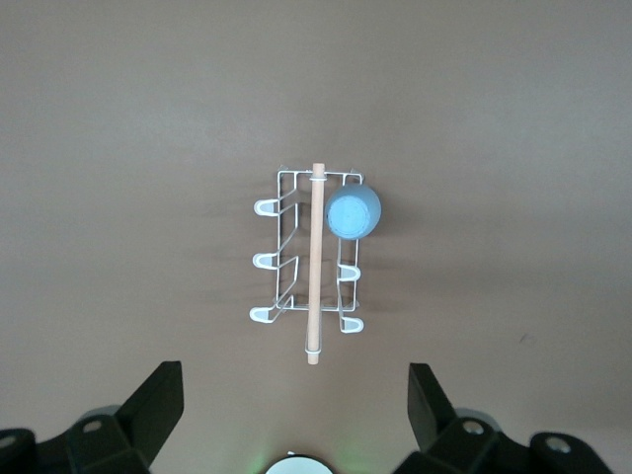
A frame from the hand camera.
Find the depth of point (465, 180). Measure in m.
0.609
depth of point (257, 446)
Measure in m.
0.716
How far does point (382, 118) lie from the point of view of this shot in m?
0.594
